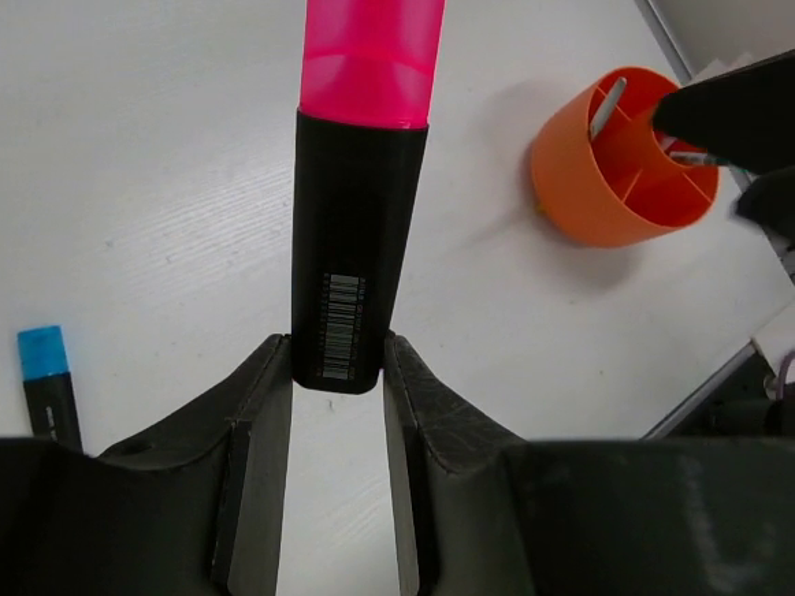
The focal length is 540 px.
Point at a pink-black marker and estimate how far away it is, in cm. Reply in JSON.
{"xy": [376, 2], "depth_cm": 9.2}
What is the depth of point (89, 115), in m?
0.394
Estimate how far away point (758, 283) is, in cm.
60.2
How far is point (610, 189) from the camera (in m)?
0.424
